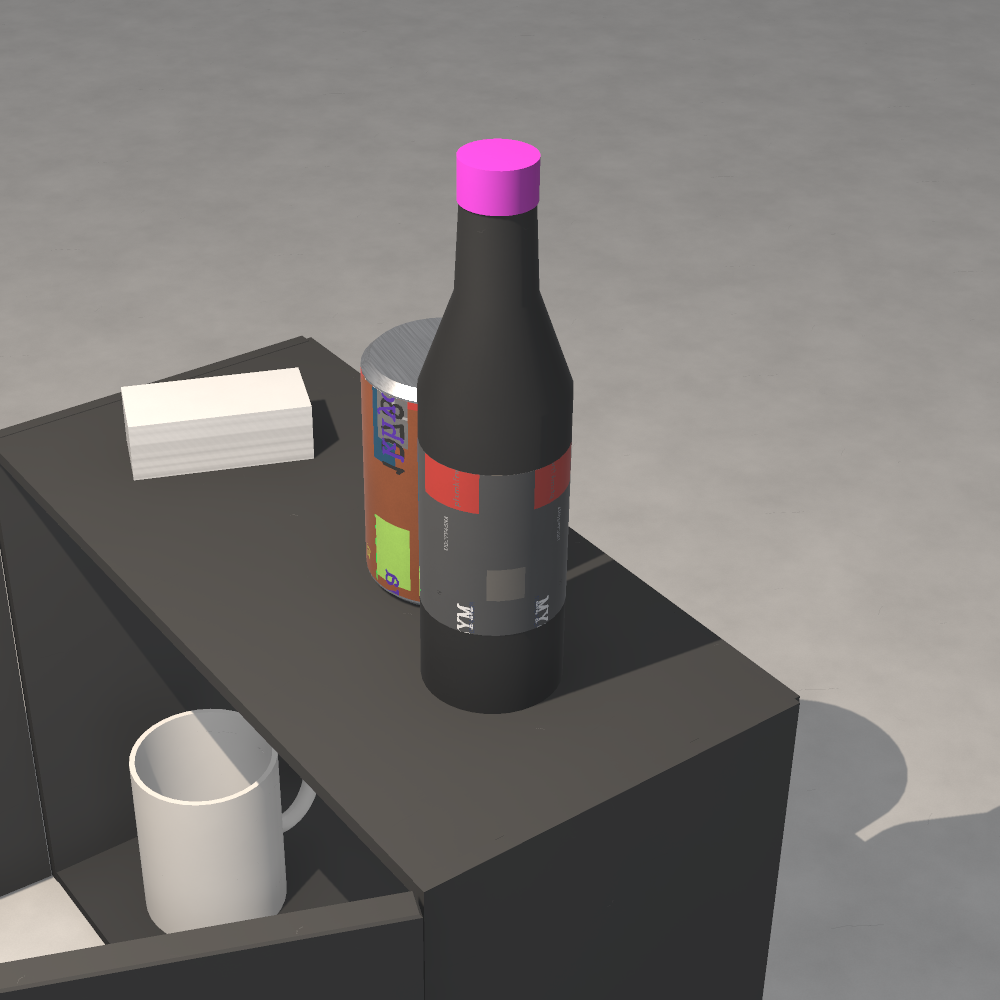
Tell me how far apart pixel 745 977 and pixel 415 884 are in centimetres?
23.2

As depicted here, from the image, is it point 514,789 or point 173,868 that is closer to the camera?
point 514,789

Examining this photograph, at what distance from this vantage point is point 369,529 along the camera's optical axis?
32.64 inches

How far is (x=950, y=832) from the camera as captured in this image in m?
1.15

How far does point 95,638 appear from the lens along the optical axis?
1.04 m

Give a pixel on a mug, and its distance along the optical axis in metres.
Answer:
[211, 838], 1.014 metres

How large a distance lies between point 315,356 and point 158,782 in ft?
0.86

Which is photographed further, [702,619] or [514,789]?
[702,619]

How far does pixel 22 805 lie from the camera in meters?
1.07

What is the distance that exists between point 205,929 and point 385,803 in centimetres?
9.0

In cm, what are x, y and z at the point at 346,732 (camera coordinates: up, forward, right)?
(-9.4, 75.7, -6.2)

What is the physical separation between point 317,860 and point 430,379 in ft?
1.62

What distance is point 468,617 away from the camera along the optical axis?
0.74 metres

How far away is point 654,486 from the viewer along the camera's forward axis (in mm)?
1482

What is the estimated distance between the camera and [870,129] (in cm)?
212.3

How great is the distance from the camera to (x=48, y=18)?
2.41 meters

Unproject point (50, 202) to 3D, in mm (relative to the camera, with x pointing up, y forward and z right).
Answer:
(305, 1925, -461)

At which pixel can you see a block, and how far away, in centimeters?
(217, 423), 90.9 centimeters

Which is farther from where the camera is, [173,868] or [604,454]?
[604,454]
